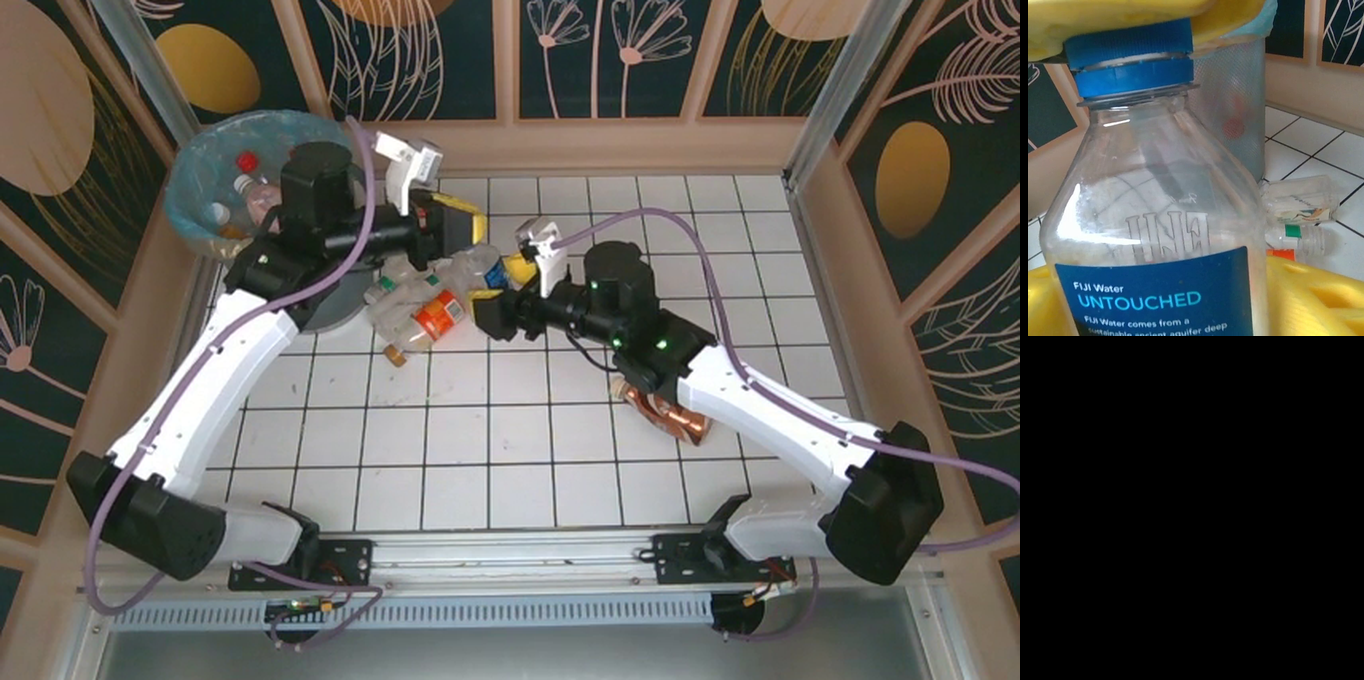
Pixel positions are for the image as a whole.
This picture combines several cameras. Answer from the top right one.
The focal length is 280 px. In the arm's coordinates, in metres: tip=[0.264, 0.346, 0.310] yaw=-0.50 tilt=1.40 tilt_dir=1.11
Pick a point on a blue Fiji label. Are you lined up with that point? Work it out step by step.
Blue Fiji label: at (1161, 298)
Going straight down, the gripper lands at: (1168, 272)
Gap right in the image: about 0.004 m
Gap up in the image: about -0.023 m
Image right, in the arm's axes = (cos(yaw), sin(yaw)) = (cos(-0.50), sin(-0.50)) = (0.878, -0.479)
Image up, in the arm's axes = (-sin(yaw), cos(yaw)) = (0.479, 0.878)
Move = gap right * image right + gap up * image up = 0.004 * (0.878, -0.479) + (-0.023) * (0.479, 0.878) = (-0.008, -0.022) m
New position = tip + move = (0.264, 0.346) + (-0.008, -0.022) = (0.256, 0.324) m
Length of the move = sqrt((-0.008)^2 + (-0.022)^2) = 0.023 m
Lined up (within 0.02 m)? 0.023 >= 0.02, so no
